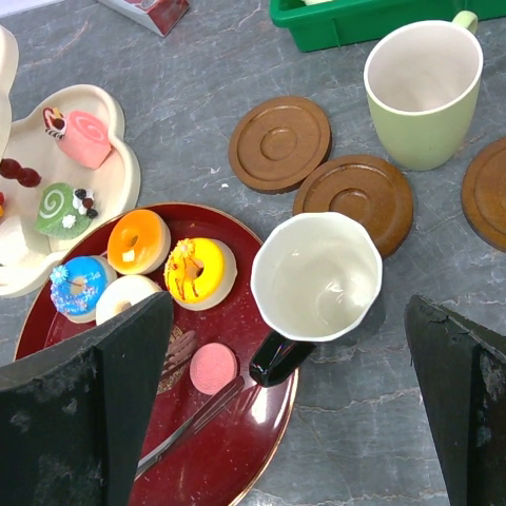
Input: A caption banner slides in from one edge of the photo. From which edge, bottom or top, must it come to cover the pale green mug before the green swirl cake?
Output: Top.
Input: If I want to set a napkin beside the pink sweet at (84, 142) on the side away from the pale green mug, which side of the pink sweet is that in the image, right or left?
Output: Left.
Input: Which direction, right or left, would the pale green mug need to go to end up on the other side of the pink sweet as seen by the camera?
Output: Left.
